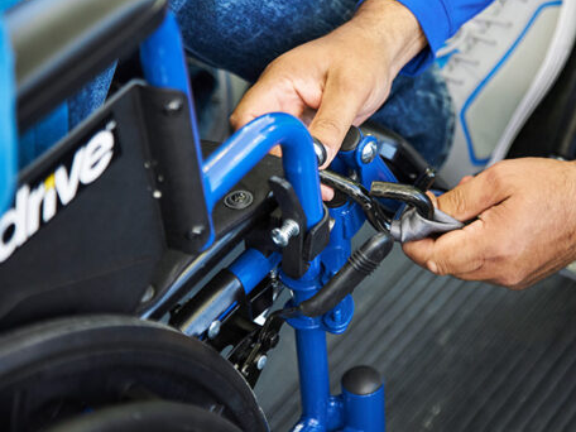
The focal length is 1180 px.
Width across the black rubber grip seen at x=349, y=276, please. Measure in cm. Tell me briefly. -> That'd be about 2 centimetres.
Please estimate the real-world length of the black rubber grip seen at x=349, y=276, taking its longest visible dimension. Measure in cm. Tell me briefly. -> 11 centimetres or so.
